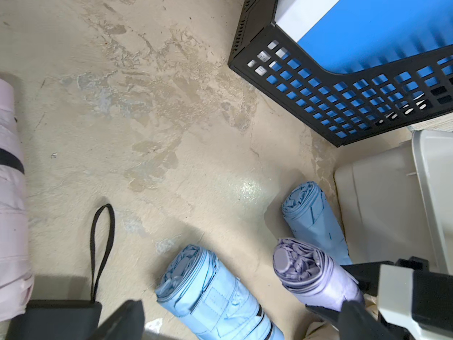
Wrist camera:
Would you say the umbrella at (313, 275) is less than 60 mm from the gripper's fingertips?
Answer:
nope
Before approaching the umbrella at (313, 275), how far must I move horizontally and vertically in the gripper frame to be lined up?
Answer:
62 mm to the right; 84 mm down
